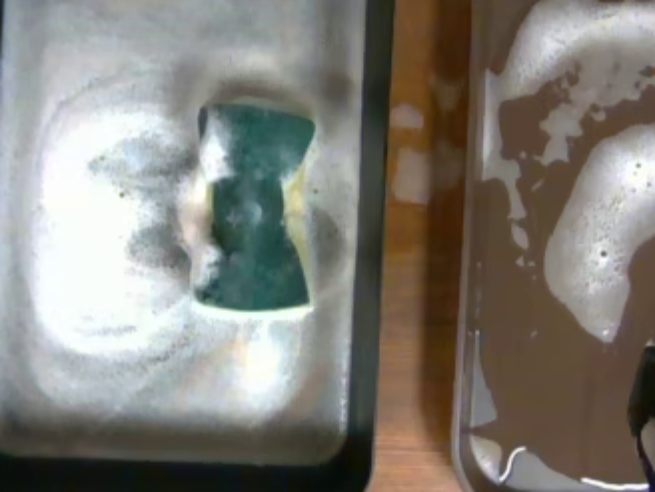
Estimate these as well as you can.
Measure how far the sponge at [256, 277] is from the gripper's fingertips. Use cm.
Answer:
18.8 centimeters.
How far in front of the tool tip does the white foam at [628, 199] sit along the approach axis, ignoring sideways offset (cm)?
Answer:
21.0 centimeters.
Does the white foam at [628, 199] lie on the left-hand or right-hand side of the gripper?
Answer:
Right.
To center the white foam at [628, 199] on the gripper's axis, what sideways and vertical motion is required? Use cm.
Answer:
15.6 centimeters right, 8.8 centimeters down.
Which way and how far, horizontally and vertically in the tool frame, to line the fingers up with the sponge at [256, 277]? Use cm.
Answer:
2.5 centimeters left, 9.7 centimeters down.
